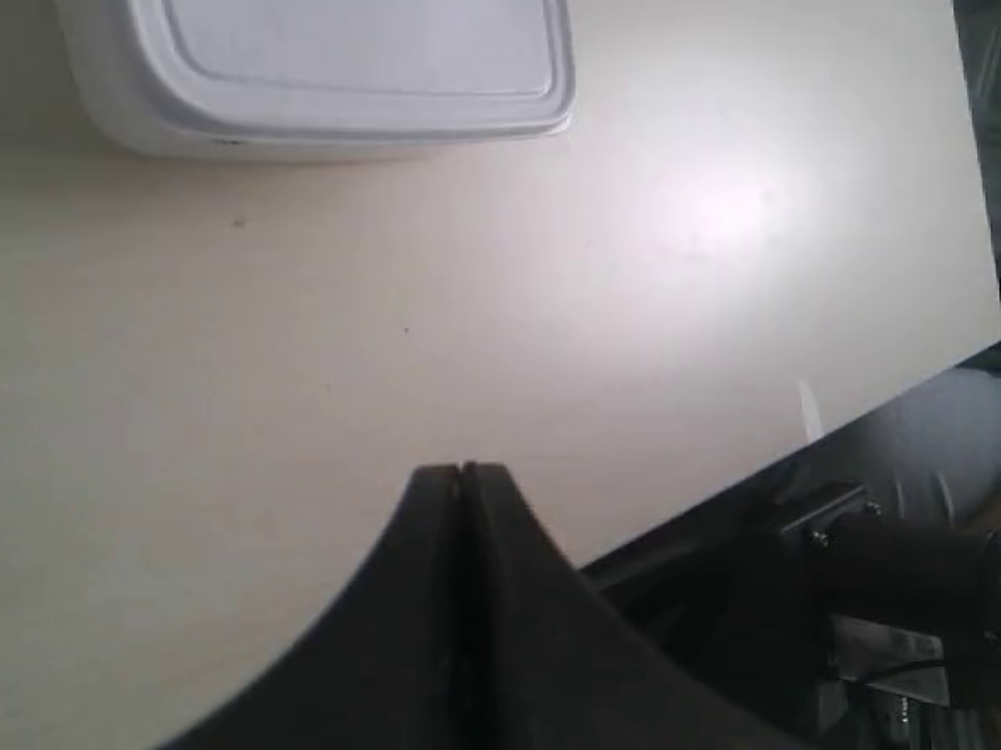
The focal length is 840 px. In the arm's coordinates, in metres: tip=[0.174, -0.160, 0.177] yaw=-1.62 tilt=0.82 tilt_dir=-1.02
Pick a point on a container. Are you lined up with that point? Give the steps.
Container: pixel (322, 36)
Going straight down, the gripper lands at: (52, 434)
Gap right in the picture ≈ 0.059 m
Gap up in the picture ≈ 0.126 m
Picture right, in the arm's axes = (cos(yaw), sin(yaw)) = (cos(-1.62), sin(-1.62)) = (-0.049, -0.999)
Picture up, in the arm's axes = (-sin(yaw), cos(yaw)) = (0.999, -0.049)
Move = gap right · picture right + gap up · picture up = 0.059 · (-0.049, -0.999) + 0.126 · (0.999, -0.049) = (0.123, -0.065) m
Target = tip + move = (0.174, -0.160) + (0.123, -0.065) = (0.297, -0.225) m
Length of the move = √(0.123² + (-0.065)²) = 0.139 m
Lined up (within 0.02 m)? 0.139 ≥ 0.02, so no
